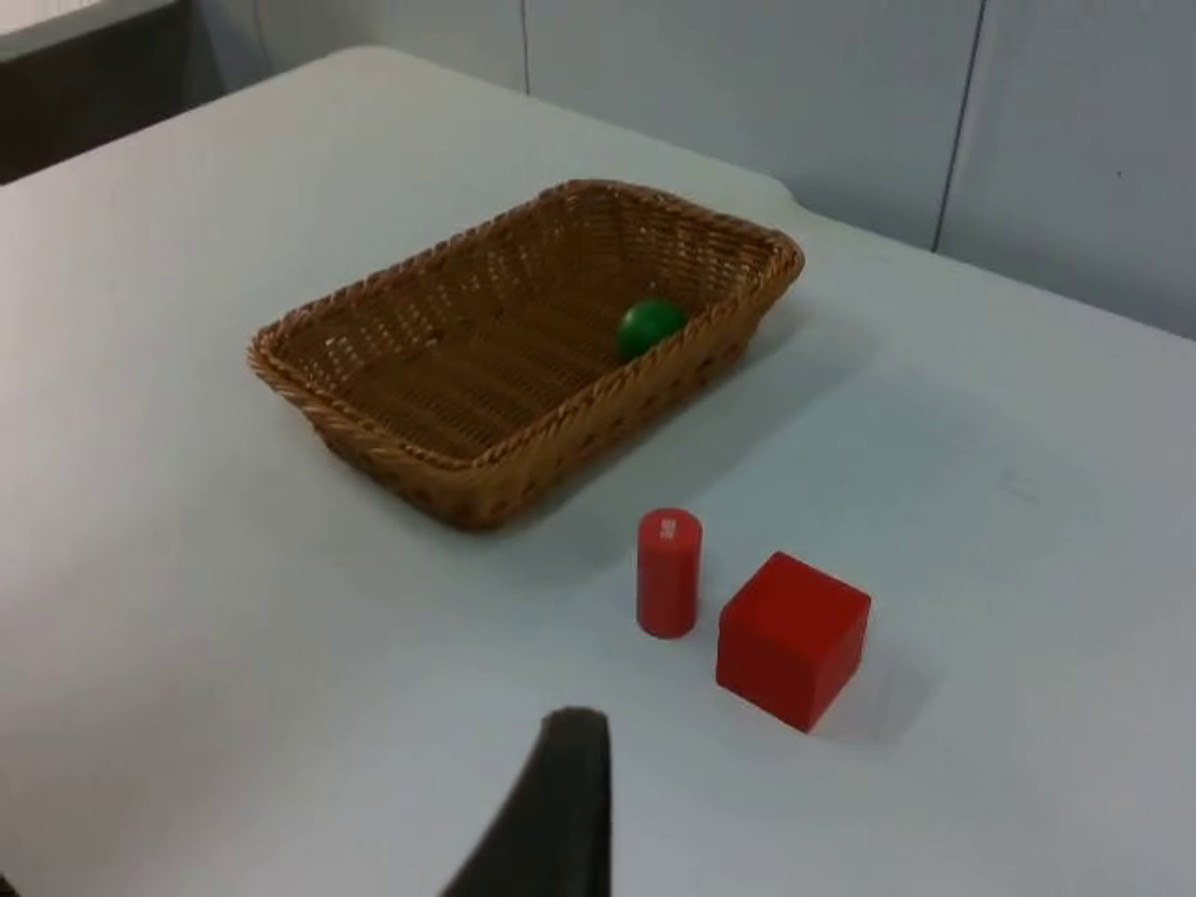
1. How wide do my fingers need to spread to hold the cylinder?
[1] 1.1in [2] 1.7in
1
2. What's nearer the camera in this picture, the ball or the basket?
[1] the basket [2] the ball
1
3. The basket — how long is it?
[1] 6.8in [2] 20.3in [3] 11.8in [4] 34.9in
3
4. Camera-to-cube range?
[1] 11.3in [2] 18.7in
2
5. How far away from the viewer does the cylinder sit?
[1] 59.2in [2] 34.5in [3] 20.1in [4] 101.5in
3
